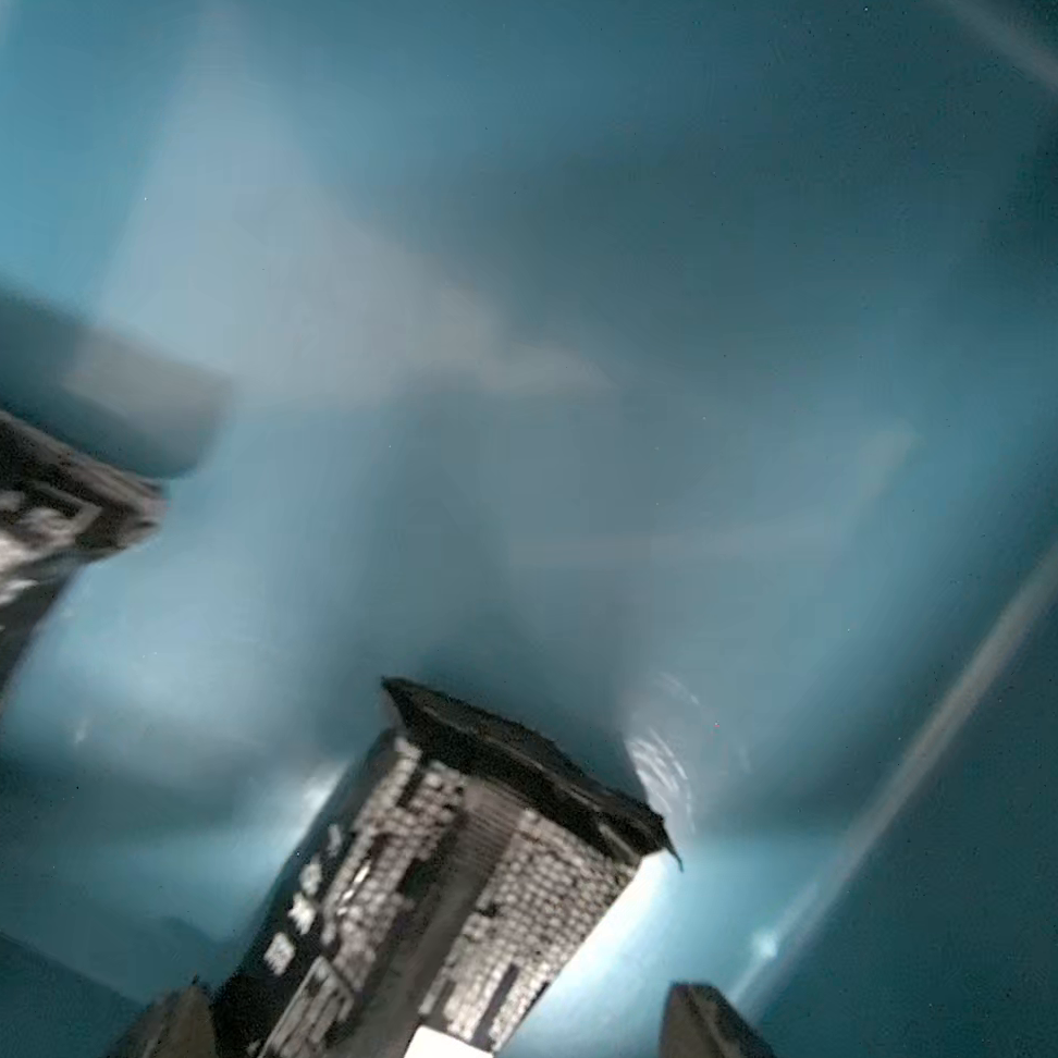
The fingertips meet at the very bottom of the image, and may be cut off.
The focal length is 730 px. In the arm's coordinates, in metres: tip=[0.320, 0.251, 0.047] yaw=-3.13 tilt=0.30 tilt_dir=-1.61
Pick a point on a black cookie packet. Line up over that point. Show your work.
Black cookie packet: pixel (426, 878)
Going straight down, the gripper lands at: (452, 958)
Offset right in the picture ≈ -0.004 m
Offset up in the picture ≈ 0.011 m
Picture right, in the arm's axes = (cos(yaw), sin(yaw)) = (cos(-3.13), sin(-3.13)) = (-1.000, -0.012)
Picture up, in the arm's axes = (-sin(yaw), cos(yaw)) = (0.012, -1.000)
Move = offset right · picture right + offset up · picture up = -0.004 · (-1.000, -0.012) + 0.011 · (0.012, -1.000) = (0.004, -0.011) m
New position = tip + move = (0.320, 0.251) + (0.004, -0.011) = (0.324, 0.240) m
Length of the move = √(0.004² + (-0.011)²) = 0.012 m
Lined up before the move (within 0.02 m)? 0.012 < 0.02, so yes
